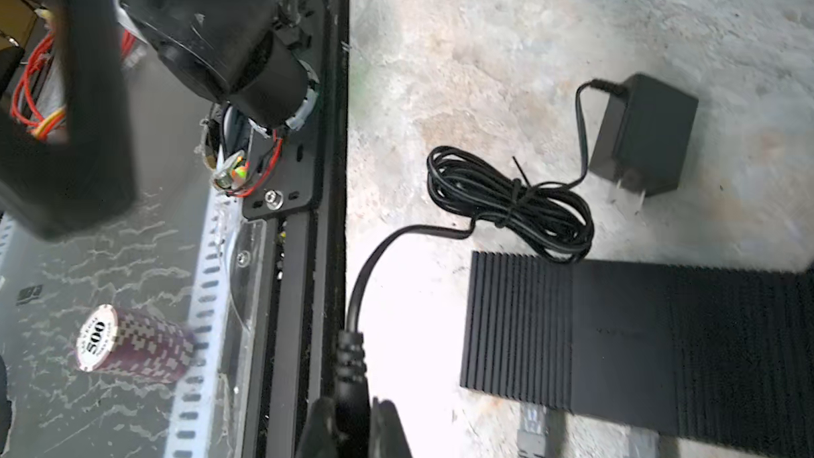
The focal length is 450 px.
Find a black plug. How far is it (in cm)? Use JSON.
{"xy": [349, 361], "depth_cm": 9.4}
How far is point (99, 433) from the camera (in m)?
0.358
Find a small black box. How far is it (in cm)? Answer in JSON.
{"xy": [644, 134], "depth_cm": 23.3}
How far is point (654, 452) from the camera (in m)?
0.192
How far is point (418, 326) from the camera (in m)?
0.273
